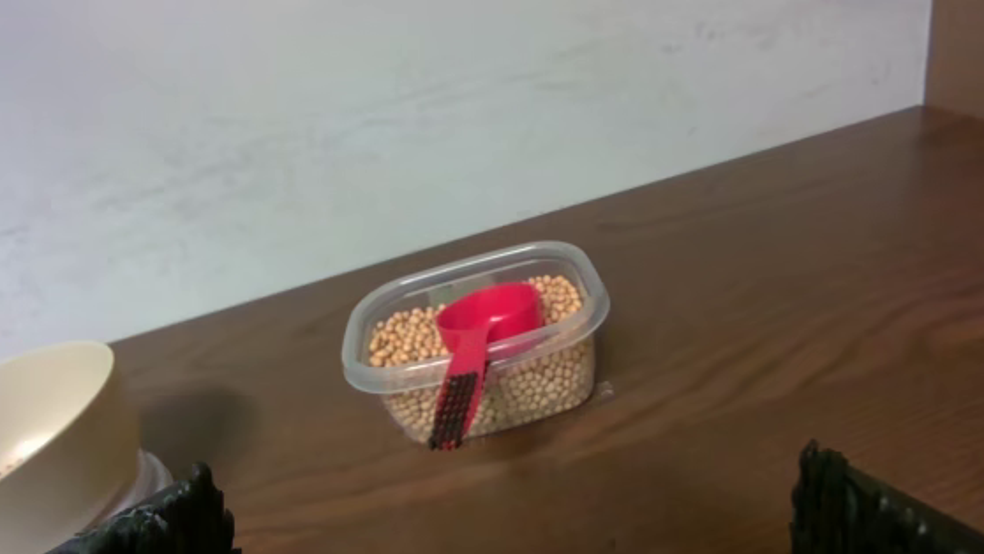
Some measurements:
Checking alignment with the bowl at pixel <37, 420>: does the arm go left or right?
left
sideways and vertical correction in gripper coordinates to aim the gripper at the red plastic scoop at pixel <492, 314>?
left: 0.2 inches and down: 3.0 inches
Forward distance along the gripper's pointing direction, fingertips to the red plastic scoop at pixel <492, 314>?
9.9 inches
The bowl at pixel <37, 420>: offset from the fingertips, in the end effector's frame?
left: 12.0 inches, down: 5.8 inches and forward: 9.3 inches
